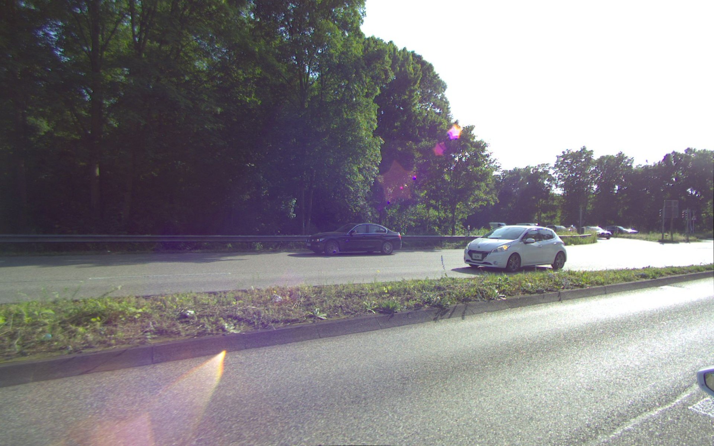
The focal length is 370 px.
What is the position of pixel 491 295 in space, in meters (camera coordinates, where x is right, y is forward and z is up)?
(2.58, 7.21, -1.32)

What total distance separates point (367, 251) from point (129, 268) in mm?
9996

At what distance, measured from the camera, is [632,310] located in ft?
22.3

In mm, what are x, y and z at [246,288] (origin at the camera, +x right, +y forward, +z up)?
(-1862, 6013, -1000)

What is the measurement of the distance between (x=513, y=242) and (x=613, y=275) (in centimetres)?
275

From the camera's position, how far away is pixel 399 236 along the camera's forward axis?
17.7 metres

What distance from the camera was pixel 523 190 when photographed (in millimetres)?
75013

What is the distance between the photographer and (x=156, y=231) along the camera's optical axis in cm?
1967

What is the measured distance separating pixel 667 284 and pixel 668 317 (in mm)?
4799

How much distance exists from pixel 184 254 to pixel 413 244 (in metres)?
12.5

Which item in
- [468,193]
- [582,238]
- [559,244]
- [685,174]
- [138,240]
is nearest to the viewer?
[559,244]

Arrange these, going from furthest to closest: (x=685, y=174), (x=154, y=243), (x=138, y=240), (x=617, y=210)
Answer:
(x=617, y=210) → (x=685, y=174) → (x=138, y=240) → (x=154, y=243)

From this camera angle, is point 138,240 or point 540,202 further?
point 540,202

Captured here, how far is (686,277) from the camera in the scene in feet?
37.7

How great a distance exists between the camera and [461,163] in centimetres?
2669

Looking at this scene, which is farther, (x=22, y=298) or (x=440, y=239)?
(x=440, y=239)

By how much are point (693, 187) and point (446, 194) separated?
5987cm

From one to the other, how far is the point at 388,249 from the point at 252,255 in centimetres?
748

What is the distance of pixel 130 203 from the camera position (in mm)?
19720

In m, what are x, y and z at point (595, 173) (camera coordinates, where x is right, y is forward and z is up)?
(44.36, 69.01, 9.41)

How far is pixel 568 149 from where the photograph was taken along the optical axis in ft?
238

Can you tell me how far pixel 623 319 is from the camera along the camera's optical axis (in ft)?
19.7

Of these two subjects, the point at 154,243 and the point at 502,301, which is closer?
the point at 502,301
